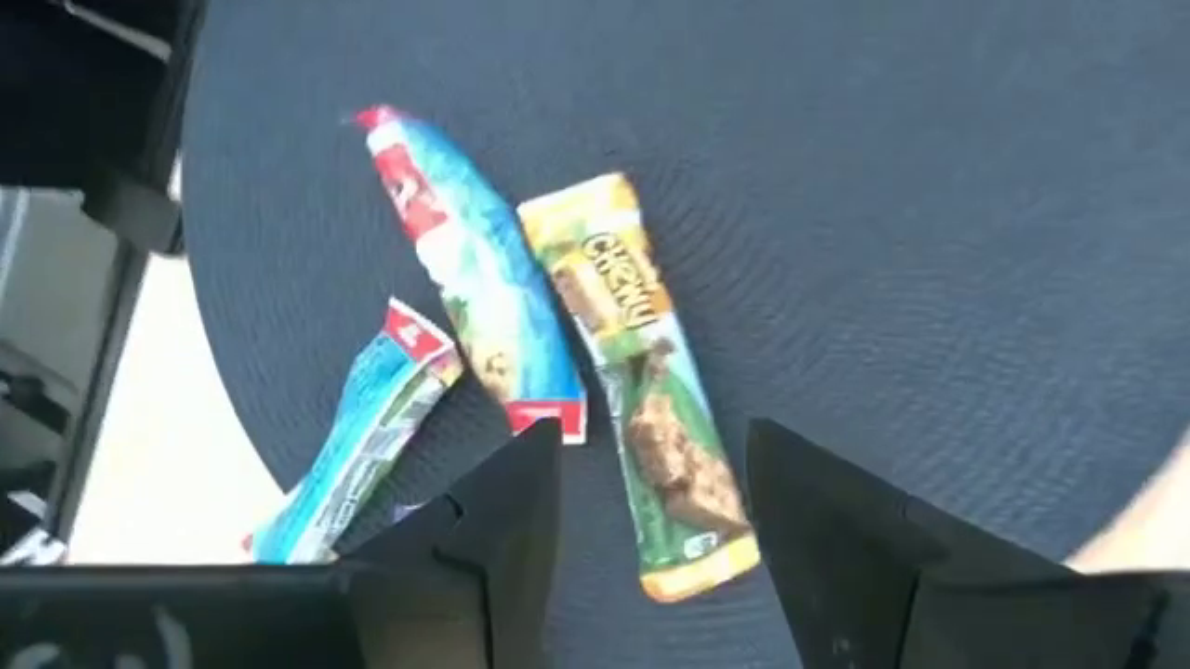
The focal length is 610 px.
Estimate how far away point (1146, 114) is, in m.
0.171
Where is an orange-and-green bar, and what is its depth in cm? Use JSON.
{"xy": [647, 402], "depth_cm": 19.2}
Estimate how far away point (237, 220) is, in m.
0.259
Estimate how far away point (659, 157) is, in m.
0.209
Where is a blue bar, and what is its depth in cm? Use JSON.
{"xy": [465, 296], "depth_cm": 20.8}
